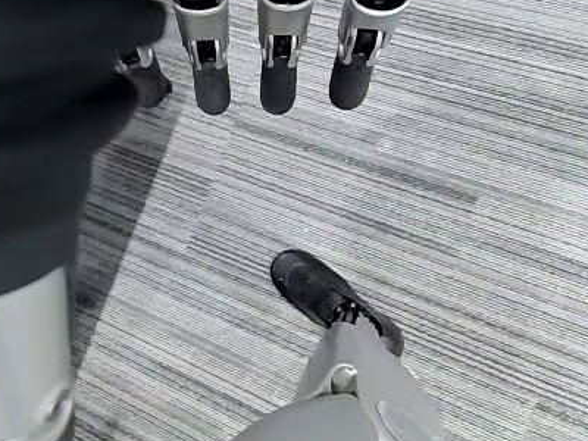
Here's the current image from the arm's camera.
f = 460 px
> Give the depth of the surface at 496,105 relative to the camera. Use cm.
Roughly 59.7 cm.
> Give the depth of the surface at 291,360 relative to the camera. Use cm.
Roughly 60.6 cm.
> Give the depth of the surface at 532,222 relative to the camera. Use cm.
Roughly 58.2 cm.
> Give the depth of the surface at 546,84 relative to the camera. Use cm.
Roughly 59.1 cm.
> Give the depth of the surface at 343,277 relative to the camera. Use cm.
Roughly 60.4 cm.
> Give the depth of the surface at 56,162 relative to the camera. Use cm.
Roughly 5.9 cm.
